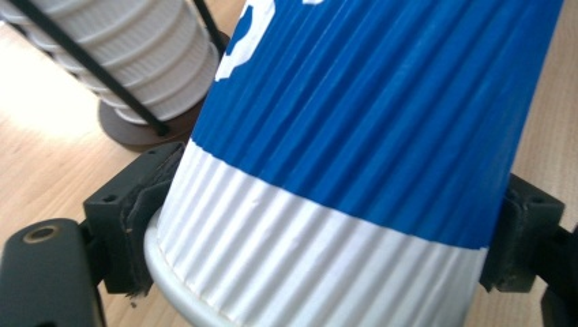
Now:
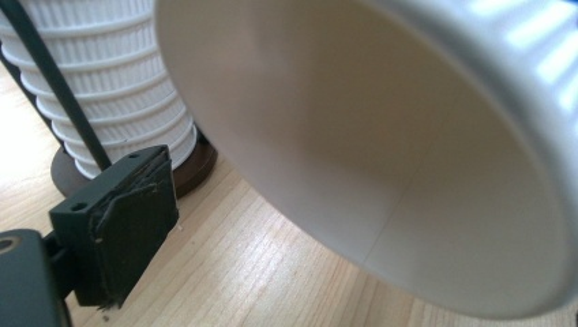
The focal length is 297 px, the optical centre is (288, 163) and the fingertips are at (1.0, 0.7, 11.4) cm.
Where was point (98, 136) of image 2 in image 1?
[119, 79]
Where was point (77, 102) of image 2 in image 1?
[83, 49]
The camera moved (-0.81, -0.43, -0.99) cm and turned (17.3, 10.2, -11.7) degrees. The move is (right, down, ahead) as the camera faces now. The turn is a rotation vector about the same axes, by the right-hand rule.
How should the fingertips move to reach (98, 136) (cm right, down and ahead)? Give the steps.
Match in image 1: (119, 79)
Lens distortion: small
With the camera's turn undone = (119, 79) rotated by (-17.3, -10.2, 11.7) degrees = (67, 126)
Disparity in x = 67 - 98 = -31 px
Pixels from centre = 67 - 288 = -221 px
Depth = (focal length × move right - pixels from centre × move ahead) / disparity = (297 × (-0.81) - (-221) × (-0.99)) / (-31) = (-240.57 - 218.79) / (-31) = -459.36 / (-31) = 14.8 cm
Right of the camera = (x - centre x) × depth / focal length = (98 - 288) × 14.8 / 297 = -9.5 cm
Down from the camera = (y - centre y) × depth / focal length = (136 - 163) × 14.8 / 297 = -1.3 cm
From the fingertips = (right, down, depth) - fingertips = (-9.5, -1.3, 14.8) - (1.0, 0.7, 11.4) = (-10.5, -2.0, 3.4) cm
Would the fingertips close on that exact spot? no
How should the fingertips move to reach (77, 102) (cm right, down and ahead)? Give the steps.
Match in image 1: (83, 49)
Lens distortion: small
With the camera's turn undone = (83, 49) rotated by (-17.3, -10.2, 11.7) degrees = (40, 89)
Disparity in x = 40 - 77 = -37 px
Pixels from centre = 40 - 288 = -248 px
Depth = (focal length × move right - pixels from centre × move ahead) / disparity = (297 × (-0.81) - (-248) × (-0.99)) / (-37) = (-240.57 - 245.52) / (-37) = -486.09 / (-37) = 13.1 cm
Right of the camera = (x - centre x) × depth / focal length = (77 - 288) × 13.1 / 297 = -9.3 cm
Down from the camera = (y - centre y) × depth / focal length = (102 - 163) × 13.1 / 297 = -2.7 cm
From the fingertips = (right, down, depth) - fingertips = (-9.3, -2.7, 13.1) - (1.0, 0.7, 11.4) = (-10.3, -3.4, 1.7) cm
Would the fingertips close on that exact spot? no
